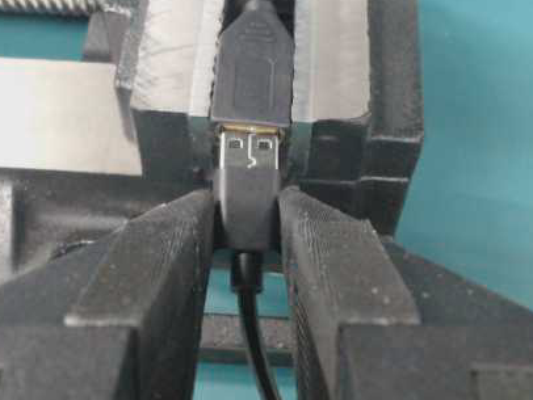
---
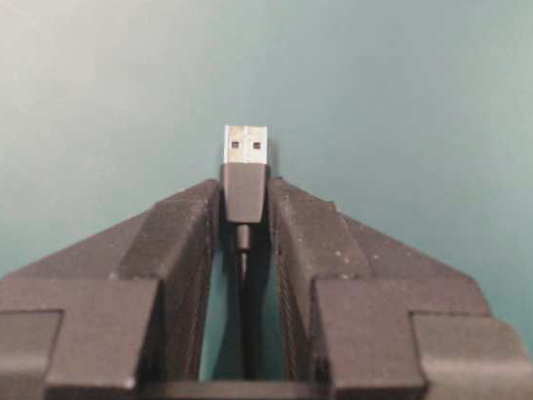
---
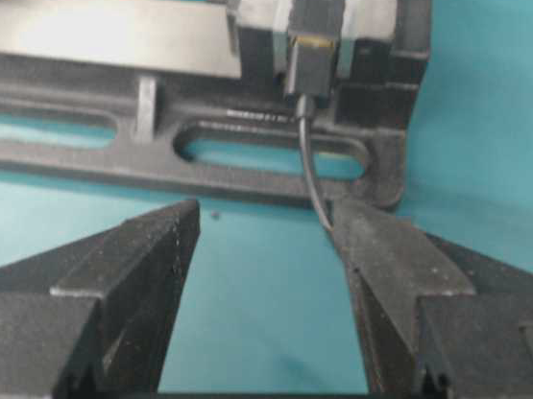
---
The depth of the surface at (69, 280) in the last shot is 9.3 cm.
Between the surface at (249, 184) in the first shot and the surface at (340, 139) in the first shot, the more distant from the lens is the surface at (340, 139) in the first shot.
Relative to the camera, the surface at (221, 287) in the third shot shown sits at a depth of 22.9 cm.
